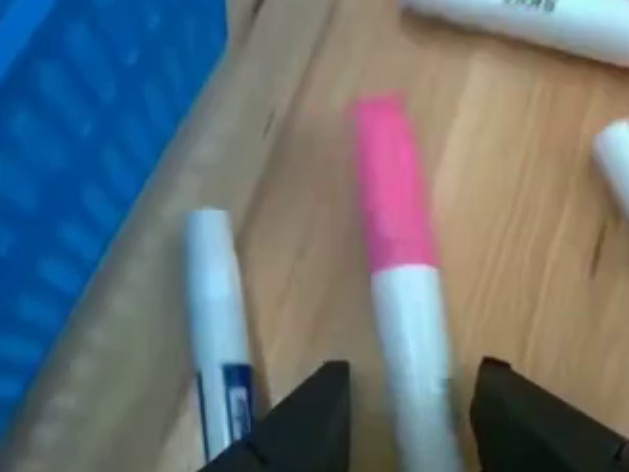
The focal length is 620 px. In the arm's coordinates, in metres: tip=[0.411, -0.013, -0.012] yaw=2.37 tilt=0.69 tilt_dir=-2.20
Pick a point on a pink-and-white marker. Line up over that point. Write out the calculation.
Pink-and-white marker: at (400, 299)
Going straight down, the gripper lands at: (416, 392)
Offset right in the image ~ -0.002 m
Offset up in the image ~ 0.012 m
Image right, in the arm's axes = (cos(yaw), sin(yaw)) = (cos(2.37), sin(2.37)) = (-0.717, 0.697)
Image up, in the arm's axes = (-sin(yaw), cos(yaw)) = (-0.697, -0.717)
Move = offset right * image right + offset up * image up = -0.002 * (-0.717, 0.697) + 0.012 * (-0.697, -0.717) = (-0.007, -0.010) m
Target = tip + move = (0.411, -0.013) + (-0.007, -0.010) = (0.404, -0.023) m
Distance to move = sqrt((-0.007)**2 + (-0.010)**2) = 0.012 m
Lined up before moving (within 0.02 m)? 0.012 < 0.02, so yes
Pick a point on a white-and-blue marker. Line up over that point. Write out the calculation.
White-and-blue marker: at (215, 325)
Going straight down, the gripper lands at: (416, 392)
Offset right in the image ~ -0.033 m
Offset up in the image ~ 0.010 m
Image right, in the arm's axes = (cos(yaw), sin(yaw)) = (cos(2.37), sin(2.37)) = (-0.717, 0.697)
Image up, in the arm's axes = (-sin(yaw), cos(yaw)) = (-0.697, -0.717)
Move = offset right * image right + offset up * image up = -0.033 * (-0.717, 0.697) + 0.010 * (-0.697, -0.717) = (0.017, -0.030) m
Target = tip + move = (0.411, -0.013) + (0.017, -0.030) = (0.428, -0.043) m
Distance to move = sqrt(0.017**2 + (-0.030)**2) = 0.034 m
Lined up before moving (within 0.02 m)? 0.034 >= 0.02, so no
